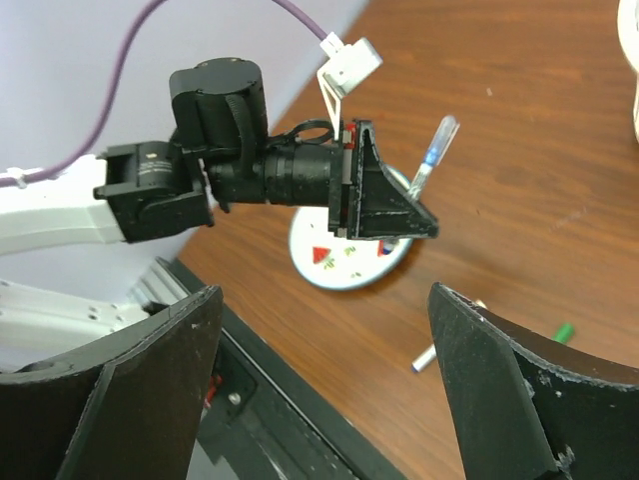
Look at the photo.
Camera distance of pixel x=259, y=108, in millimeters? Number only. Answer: 295
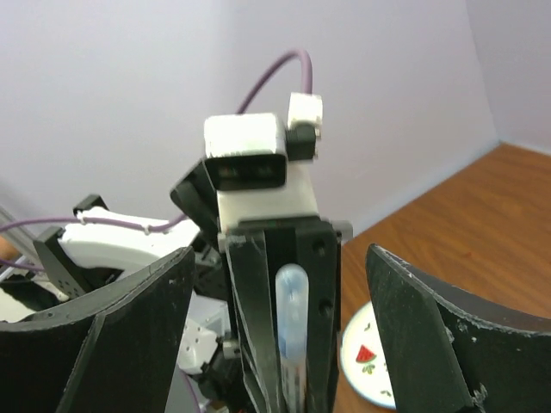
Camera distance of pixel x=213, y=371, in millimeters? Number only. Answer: 529
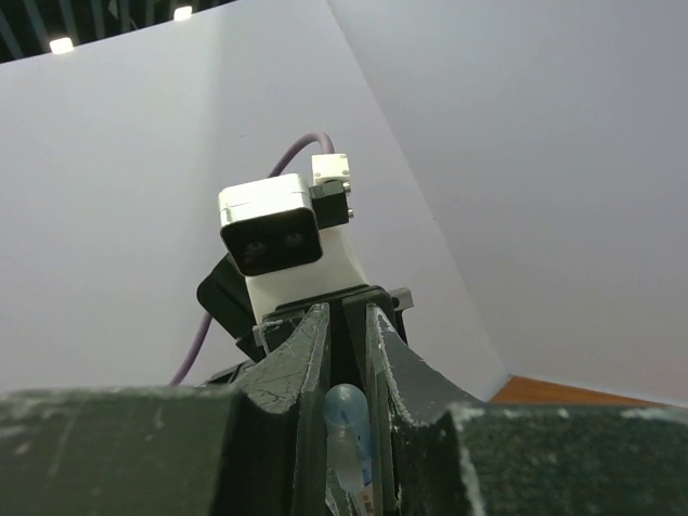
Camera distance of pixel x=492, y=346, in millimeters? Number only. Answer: 954
